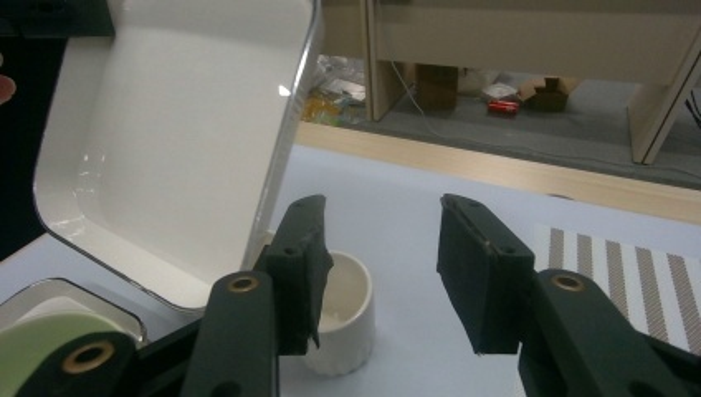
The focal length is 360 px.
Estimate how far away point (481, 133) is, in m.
1.75
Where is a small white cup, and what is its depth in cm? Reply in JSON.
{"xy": [346, 323], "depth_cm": 21.3}
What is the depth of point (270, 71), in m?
0.19
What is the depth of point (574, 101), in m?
1.92
